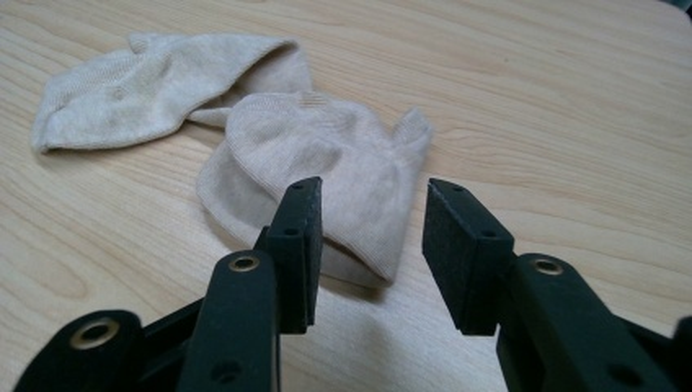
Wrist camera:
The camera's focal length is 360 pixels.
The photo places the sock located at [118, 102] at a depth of 16.8 centimeters.
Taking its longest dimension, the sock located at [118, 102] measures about 12.4 centimeters.
